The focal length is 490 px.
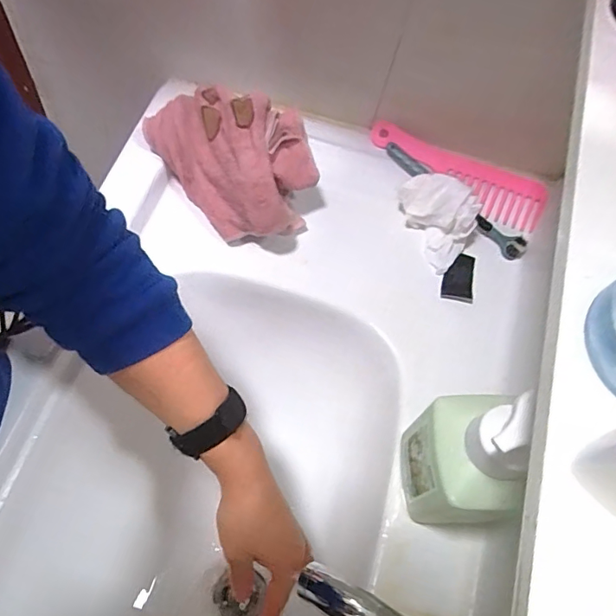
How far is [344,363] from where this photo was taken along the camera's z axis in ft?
1.800

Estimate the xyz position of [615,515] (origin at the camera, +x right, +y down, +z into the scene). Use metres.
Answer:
(0.124, 0.086, 0.205)

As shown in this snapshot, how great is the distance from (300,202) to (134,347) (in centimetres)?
33.3

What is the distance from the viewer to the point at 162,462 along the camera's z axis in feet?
1.695

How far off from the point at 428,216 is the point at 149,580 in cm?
50.2

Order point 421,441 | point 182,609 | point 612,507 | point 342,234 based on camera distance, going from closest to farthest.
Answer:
point 612,507 < point 421,441 < point 182,609 < point 342,234

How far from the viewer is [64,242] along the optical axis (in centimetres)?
28.5

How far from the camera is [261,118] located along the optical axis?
522 mm

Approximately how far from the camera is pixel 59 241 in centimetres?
28.2

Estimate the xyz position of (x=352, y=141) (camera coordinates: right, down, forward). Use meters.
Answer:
(0.047, -0.189, 0.626)

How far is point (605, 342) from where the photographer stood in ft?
0.807

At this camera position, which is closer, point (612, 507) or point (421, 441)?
point (612, 507)

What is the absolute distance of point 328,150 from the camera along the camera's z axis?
24.61 inches

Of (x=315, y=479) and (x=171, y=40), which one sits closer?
(x=315, y=479)

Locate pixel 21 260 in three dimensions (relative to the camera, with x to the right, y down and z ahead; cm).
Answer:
(-16.0, -2.6, 26.3)

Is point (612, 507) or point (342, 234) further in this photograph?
point (342, 234)

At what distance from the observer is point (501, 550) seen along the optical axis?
403 millimetres

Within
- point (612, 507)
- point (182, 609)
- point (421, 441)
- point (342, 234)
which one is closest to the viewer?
point (612, 507)

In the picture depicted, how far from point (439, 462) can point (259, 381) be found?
0.269 metres

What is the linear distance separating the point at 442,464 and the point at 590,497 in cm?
15.1

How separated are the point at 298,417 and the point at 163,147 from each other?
34.1 cm

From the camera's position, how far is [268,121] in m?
0.514
